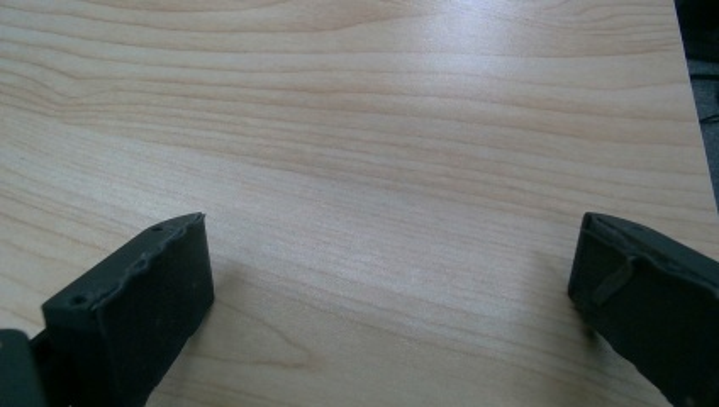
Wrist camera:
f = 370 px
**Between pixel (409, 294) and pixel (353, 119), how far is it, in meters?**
0.068 meters

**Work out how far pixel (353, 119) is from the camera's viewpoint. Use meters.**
0.141 meters

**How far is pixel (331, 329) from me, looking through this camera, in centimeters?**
11.2 centimeters

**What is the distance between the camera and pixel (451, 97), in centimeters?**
14.2 centimeters

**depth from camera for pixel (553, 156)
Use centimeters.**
13.0 centimeters

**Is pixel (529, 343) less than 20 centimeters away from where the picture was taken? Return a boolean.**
True

